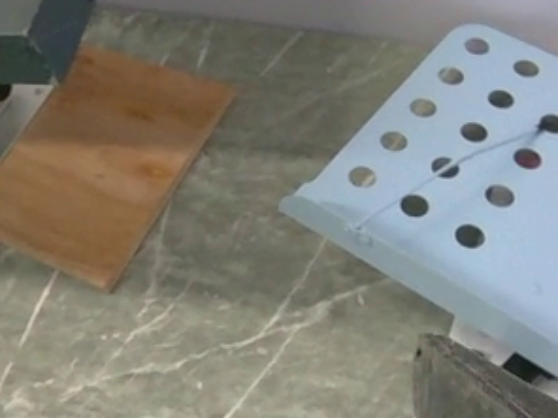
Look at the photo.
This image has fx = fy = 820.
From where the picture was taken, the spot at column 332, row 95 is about 74.5cm away.
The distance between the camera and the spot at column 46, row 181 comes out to 73.2cm.
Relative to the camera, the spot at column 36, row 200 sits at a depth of 72.4cm.
